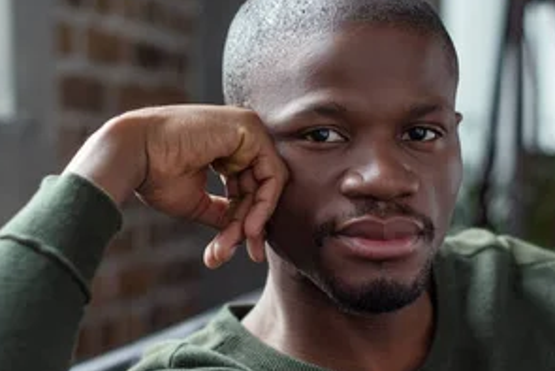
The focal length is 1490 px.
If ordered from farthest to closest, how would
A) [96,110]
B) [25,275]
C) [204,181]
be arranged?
[96,110] → [204,181] → [25,275]

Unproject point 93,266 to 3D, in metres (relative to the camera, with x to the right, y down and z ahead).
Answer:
(-0.13, 0.06, 1.06)

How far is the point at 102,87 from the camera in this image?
2.90 meters

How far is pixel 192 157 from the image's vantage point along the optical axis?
1.19 metres

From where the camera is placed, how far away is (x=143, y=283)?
3119mm

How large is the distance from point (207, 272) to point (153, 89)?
1.71ft

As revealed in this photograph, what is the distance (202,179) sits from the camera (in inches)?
48.2

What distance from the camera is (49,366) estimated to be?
1017mm

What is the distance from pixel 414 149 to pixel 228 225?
16cm

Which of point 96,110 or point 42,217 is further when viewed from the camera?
point 96,110

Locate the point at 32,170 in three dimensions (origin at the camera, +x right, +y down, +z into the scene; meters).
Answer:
(-0.40, -0.02, 2.49)

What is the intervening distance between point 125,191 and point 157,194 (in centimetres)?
7

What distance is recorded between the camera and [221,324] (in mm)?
1323

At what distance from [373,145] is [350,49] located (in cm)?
8

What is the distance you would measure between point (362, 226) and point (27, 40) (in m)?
1.42

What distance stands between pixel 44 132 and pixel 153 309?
760mm

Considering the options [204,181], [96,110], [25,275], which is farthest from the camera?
[96,110]

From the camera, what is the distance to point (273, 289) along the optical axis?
4.32 feet

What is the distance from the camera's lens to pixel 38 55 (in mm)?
2518

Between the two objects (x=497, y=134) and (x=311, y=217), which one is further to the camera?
(x=497, y=134)

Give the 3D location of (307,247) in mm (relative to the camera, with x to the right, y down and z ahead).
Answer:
(25, 51, 1214)

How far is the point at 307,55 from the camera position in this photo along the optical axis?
47.2 inches
